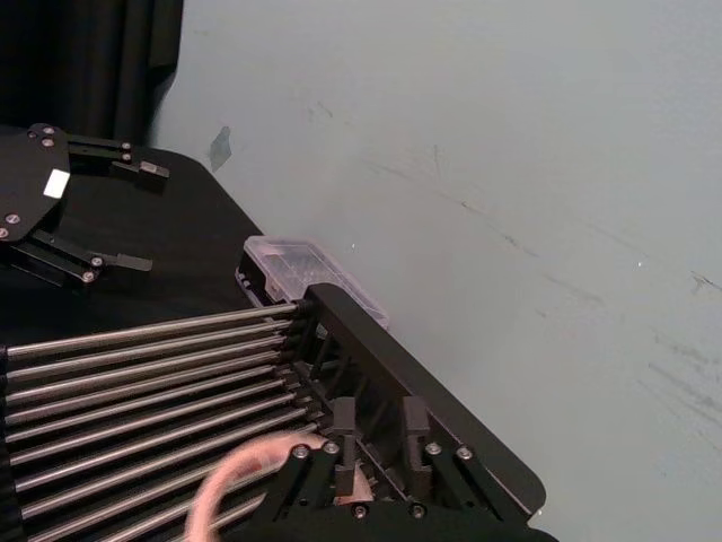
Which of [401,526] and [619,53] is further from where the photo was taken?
[619,53]

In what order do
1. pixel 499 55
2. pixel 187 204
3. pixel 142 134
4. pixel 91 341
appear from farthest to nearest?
pixel 142 134 > pixel 187 204 > pixel 499 55 > pixel 91 341

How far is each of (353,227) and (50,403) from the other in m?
0.322

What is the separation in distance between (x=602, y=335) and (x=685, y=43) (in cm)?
19.1

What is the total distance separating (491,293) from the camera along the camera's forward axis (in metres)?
0.371

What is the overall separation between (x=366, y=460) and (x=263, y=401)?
8.8 centimetres

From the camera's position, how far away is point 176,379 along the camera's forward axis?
30.8 centimetres

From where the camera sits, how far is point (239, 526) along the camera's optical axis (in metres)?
0.255

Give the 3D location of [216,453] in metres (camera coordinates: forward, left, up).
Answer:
(0.290, 0.097, -0.115)

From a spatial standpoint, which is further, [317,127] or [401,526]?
[317,127]

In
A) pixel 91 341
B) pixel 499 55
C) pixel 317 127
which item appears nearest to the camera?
pixel 91 341

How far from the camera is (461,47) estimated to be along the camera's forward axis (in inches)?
15.28

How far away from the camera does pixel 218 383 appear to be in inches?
13.18

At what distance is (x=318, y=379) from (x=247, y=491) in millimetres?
111

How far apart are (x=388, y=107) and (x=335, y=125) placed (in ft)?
0.274

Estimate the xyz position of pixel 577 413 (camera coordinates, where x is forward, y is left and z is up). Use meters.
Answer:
(0.321, -0.155, -0.099)

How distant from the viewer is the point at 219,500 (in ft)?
0.857

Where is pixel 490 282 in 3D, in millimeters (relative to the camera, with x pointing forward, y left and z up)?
(372, -106, -4)

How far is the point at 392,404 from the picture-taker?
0.304 m

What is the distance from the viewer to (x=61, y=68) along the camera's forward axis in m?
0.770

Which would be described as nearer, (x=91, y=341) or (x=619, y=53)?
(x=91, y=341)

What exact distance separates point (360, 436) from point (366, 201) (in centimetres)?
25.0

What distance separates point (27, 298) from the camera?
0.353 metres
